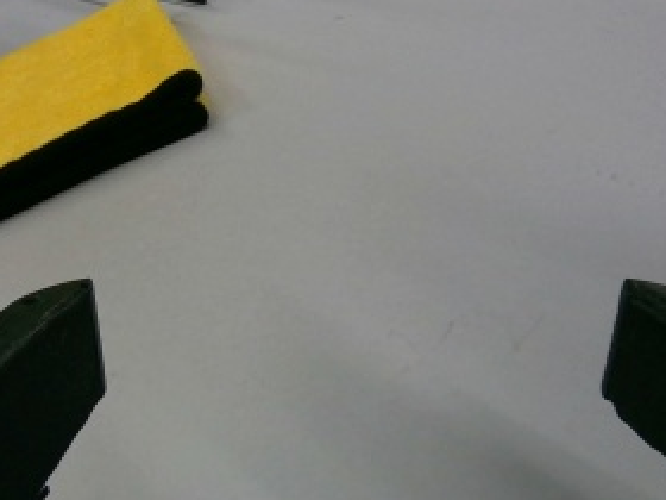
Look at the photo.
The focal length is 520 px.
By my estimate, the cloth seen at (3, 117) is 27.0cm from the camera.
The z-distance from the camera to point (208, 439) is 14.4cm.
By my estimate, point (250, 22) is 31.4cm from the camera.
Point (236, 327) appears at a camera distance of 16.7cm.
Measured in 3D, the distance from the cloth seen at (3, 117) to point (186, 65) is 10.9cm.
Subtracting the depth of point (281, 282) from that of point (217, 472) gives -3.9cm.
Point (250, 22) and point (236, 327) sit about 22.0cm from each other.
